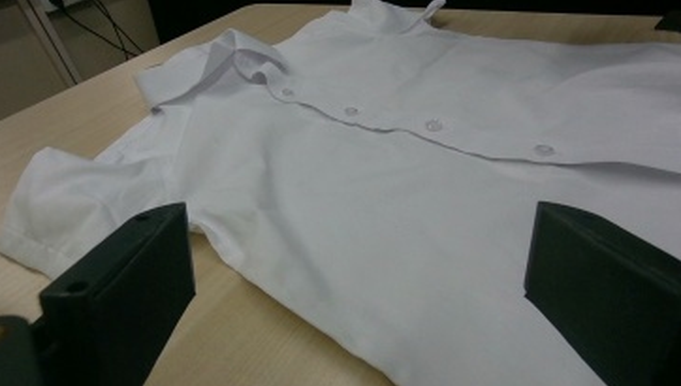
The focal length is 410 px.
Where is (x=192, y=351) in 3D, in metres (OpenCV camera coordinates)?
(-0.067, 0.072, 0.182)

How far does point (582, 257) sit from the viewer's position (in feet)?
0.272

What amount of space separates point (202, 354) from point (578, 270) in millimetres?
157

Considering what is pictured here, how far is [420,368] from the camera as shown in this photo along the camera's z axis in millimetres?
163

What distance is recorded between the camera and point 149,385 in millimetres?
171

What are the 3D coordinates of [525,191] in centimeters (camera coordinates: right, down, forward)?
(10.4, -0.1, 23.3)

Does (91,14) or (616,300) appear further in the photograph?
(91,14)

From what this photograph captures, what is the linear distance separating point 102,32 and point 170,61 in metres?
1.413

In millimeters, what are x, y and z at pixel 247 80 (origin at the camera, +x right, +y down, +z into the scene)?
(-88, -106, 381)

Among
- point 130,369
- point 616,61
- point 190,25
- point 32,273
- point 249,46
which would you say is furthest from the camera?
point 190,25

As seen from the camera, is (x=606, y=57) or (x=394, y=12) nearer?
(x=606, y=57)

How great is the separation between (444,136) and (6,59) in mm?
1601

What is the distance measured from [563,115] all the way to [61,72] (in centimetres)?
168.4

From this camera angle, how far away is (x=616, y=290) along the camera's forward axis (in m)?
0.075

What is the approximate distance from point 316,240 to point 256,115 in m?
0.155

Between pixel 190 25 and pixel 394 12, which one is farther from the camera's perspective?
pixel 190 25

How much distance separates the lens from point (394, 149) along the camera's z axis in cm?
28.2

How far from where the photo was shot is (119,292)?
0.222ft

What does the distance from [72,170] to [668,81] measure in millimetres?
382

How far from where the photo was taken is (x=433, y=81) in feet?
1.141

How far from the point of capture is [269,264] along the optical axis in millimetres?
209

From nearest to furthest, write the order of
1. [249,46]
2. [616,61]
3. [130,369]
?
1. [130,369]
2. [616,61]
3. [249,46]

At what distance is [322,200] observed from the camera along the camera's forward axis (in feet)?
0.820
